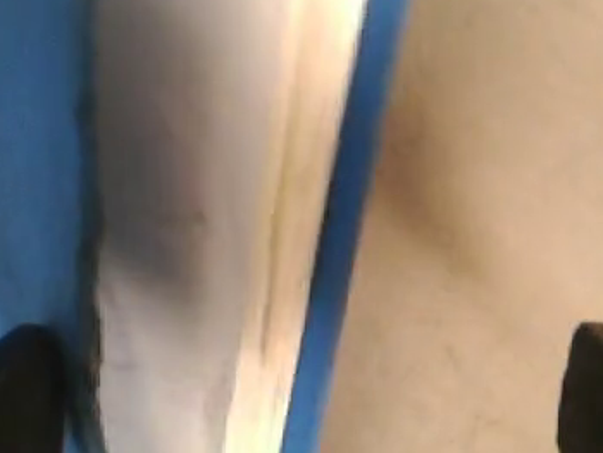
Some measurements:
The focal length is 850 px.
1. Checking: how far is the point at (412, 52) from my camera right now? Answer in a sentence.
The depth is 6.4 inches.
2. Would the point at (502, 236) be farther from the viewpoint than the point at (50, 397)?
Yes
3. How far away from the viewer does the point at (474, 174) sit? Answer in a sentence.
It's 6.0 inches away.
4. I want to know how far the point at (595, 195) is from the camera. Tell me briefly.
Close to 5.5 inches.
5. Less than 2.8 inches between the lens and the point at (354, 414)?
No
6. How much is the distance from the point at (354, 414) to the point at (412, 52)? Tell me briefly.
Roughly 2.8 inches in a straight line.
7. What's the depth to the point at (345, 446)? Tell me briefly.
Roughly 6.7 inches.
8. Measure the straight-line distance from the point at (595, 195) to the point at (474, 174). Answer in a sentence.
It comes to 0.9 inches.
